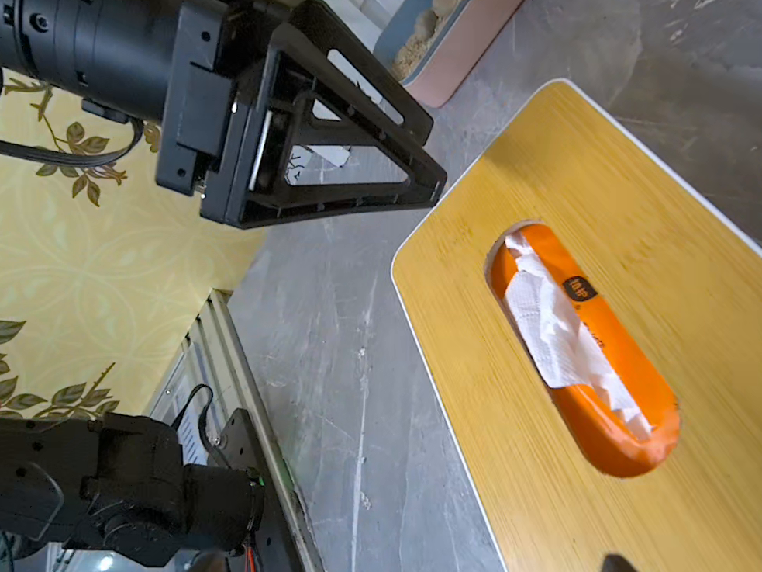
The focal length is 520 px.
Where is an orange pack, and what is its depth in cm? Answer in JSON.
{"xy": [621, 452], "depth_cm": 17.5}
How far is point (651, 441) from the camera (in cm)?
17.0
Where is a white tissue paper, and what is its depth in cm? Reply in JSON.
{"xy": [564, 349], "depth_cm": 19.8}
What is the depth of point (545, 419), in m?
0.194
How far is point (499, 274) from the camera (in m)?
0.238
